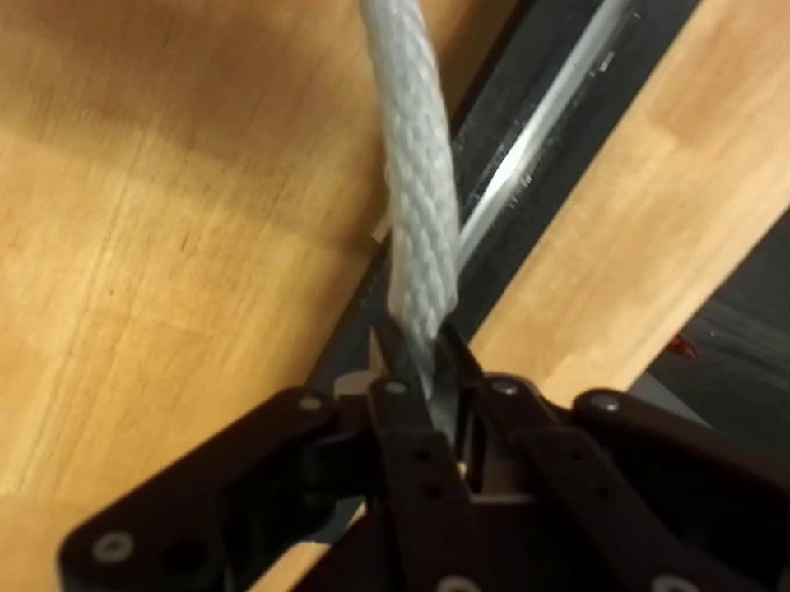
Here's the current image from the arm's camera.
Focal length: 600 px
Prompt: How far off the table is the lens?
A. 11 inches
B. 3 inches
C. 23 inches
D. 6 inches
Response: A.

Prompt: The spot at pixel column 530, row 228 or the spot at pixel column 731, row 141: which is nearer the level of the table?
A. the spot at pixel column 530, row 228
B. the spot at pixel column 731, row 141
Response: B.

